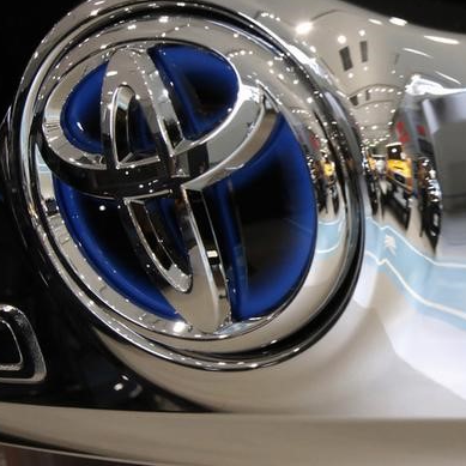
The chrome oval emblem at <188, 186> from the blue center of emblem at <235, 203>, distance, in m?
0.017 meters.

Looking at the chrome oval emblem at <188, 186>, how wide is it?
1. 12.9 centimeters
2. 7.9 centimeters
1.

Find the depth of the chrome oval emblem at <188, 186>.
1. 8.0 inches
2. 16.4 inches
2.

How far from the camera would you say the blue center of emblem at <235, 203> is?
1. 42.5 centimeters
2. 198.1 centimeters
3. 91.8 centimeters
1.

